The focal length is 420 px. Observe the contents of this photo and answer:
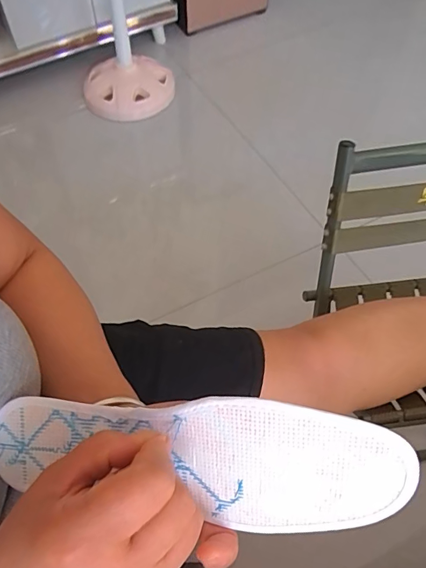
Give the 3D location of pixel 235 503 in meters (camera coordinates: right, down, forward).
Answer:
(0.014, 0.129, 0.225)

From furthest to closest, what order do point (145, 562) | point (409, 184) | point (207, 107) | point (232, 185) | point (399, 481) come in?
1. point (232, 185)
2. point (207, 107)
3. point (409, 184)
4. point (399, 481)
5. point (145, 562)

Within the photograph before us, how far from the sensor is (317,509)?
0.213 metres

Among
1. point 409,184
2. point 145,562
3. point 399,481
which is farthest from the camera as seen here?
point 409,184

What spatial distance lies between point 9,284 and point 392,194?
1.631 ft

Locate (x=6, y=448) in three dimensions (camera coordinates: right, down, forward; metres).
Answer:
(-0.136, 0.109, 0.255)

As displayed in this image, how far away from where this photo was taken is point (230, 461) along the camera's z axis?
0.728 feet

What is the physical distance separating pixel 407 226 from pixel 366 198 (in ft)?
0.275

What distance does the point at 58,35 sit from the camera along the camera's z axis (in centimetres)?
145.0

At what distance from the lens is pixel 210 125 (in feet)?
4.995

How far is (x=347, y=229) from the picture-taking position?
0.634 meters

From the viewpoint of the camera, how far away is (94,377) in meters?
0.325

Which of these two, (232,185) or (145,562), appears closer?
(145,562)

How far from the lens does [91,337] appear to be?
1.147 feet

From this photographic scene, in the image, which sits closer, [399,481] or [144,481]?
[144,481]

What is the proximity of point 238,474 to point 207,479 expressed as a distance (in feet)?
0.066

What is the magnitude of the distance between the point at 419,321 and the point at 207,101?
1.089 m

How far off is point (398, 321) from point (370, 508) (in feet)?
1.436

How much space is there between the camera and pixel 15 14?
4.560 feet

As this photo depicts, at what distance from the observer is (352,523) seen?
0.685 ft

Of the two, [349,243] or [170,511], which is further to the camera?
[349,243]

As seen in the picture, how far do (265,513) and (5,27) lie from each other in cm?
158.7

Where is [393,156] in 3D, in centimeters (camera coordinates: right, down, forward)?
(22.7, -14.5, 61.1)
